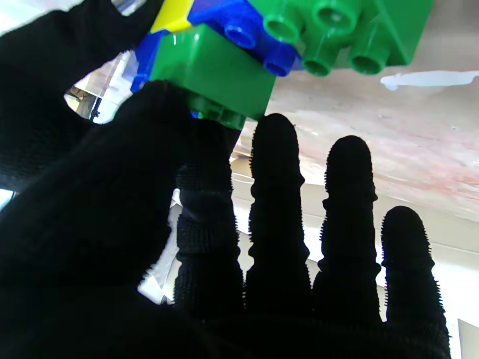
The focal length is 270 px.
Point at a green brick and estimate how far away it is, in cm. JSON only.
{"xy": [223, 85], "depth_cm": 9.5}
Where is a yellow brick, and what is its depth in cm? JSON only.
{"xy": [172, 20], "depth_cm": 9.4}
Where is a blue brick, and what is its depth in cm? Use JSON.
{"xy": [232, 16], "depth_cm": 7.9}
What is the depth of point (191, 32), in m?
0.087
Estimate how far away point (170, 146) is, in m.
0.072
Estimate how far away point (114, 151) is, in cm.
6.1
